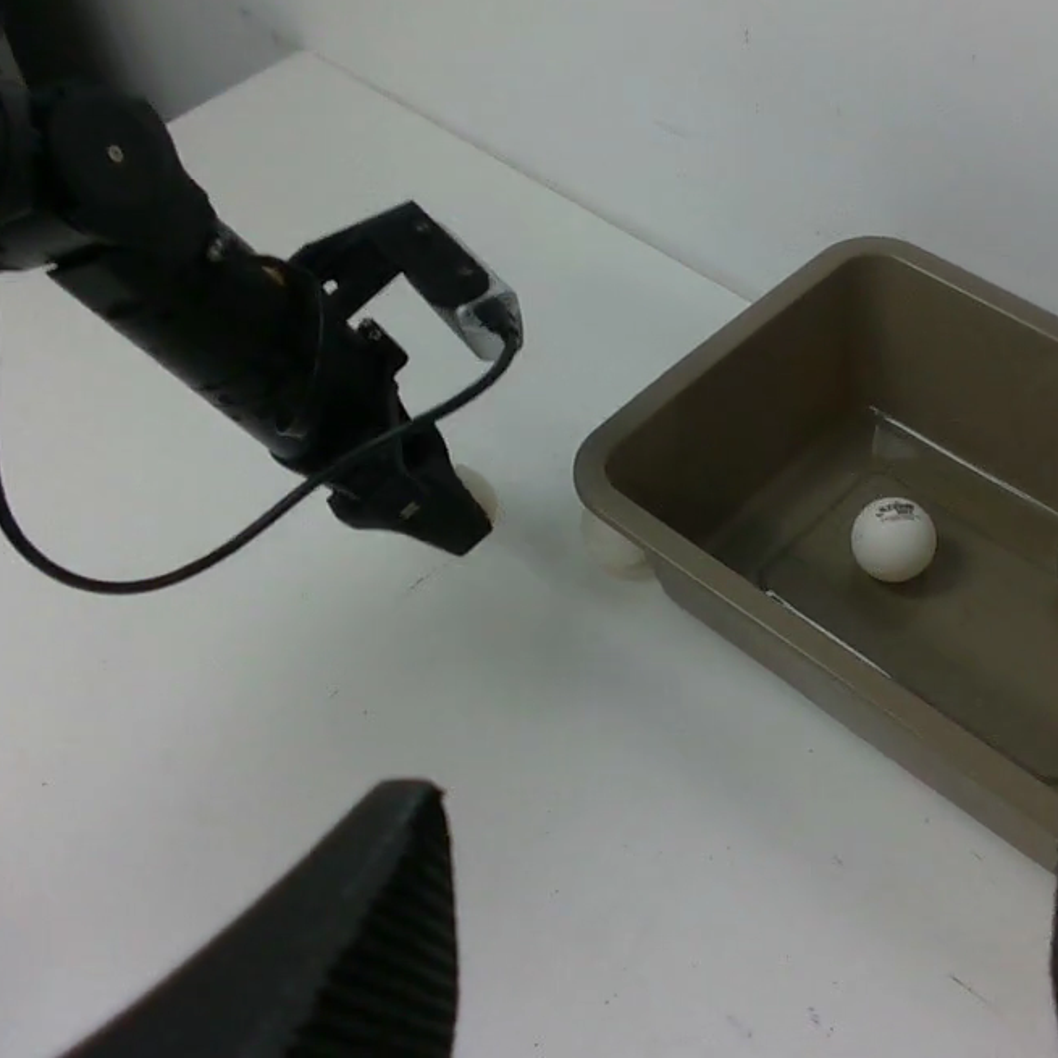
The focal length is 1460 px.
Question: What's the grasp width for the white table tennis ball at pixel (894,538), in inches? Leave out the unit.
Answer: 1.6

